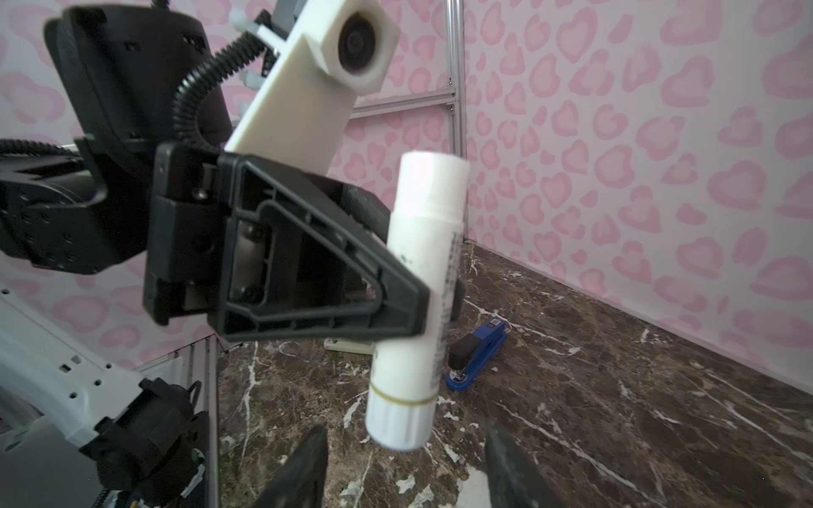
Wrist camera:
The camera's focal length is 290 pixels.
1. To open up the sideways distance to the blue stapler, should the arm shift left or right as seen by the wrist camera?
(a) left (b) right
a
2. Looking through the wrist camera, on which side of the gripper would you find the blue stapler: left or right?
(a) left (b) right
b
